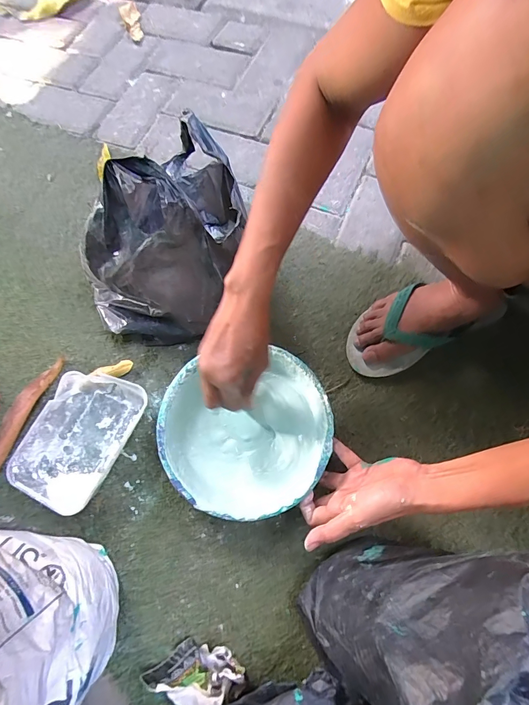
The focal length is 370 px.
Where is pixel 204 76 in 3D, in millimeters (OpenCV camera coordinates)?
(-121, -563, 744)

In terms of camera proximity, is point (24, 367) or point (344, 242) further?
point (344, 242)

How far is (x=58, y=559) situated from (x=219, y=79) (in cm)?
85.7

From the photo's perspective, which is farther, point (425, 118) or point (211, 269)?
point (211, 269)

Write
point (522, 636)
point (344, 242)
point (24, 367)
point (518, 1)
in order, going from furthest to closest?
point (344, 242)
point (24, 367)
point (522, 636)
point (518, 1)

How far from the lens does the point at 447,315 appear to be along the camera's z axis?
1.583 feet

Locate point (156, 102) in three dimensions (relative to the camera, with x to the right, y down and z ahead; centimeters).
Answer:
(-21.7, -50.1, 73.2)

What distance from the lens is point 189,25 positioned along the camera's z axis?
32.50 inches

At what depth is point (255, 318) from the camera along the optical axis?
0.358m

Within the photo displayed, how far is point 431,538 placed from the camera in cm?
43.8

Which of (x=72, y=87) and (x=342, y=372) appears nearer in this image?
(x=342, y=372)

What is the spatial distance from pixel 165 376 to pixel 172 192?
254mm

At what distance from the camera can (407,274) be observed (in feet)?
1.890

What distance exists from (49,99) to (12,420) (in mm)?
679

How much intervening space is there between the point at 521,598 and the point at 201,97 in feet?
2.867

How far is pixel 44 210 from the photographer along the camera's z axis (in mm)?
645

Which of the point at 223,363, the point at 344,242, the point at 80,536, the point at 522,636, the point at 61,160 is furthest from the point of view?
the point at 61,160

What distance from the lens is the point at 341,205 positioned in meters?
0.627

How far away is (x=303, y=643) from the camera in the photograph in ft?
1.315

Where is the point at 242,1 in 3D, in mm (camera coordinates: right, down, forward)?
(-50, -813, 845)

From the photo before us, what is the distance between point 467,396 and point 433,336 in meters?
0.097

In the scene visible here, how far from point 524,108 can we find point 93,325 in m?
0.541

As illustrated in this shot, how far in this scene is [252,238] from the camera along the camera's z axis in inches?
13.93
